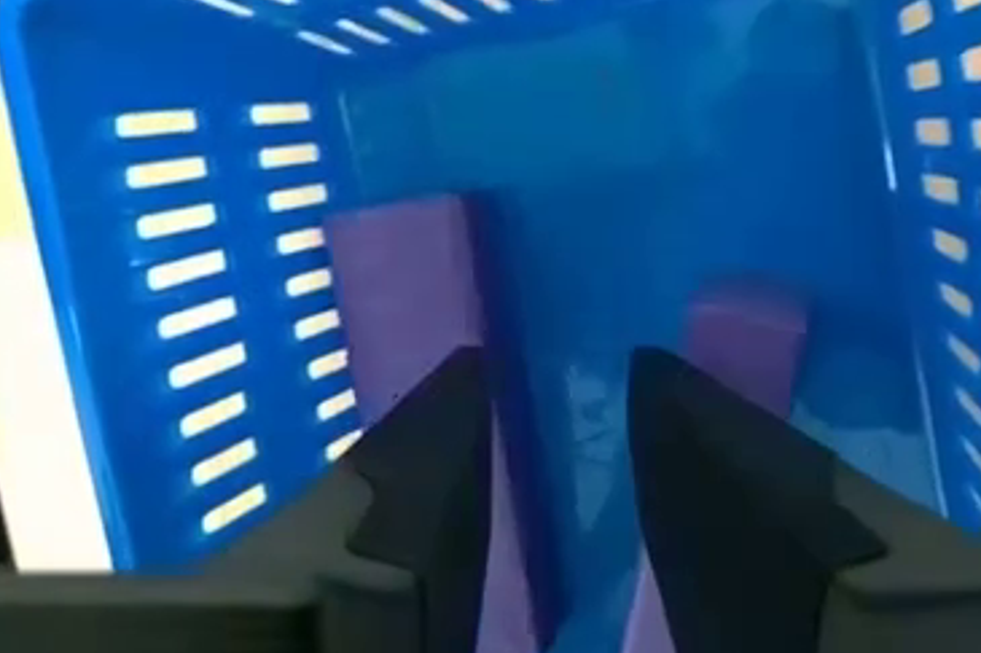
From the camera, which is not to the right of the other, the long purple bar or the shorter purple block @ <743, 345>?
The long purple bar
Moving a pointer leftward across the image, is the shorter purple block @ <743, 345> reached after the long purple bar?
No
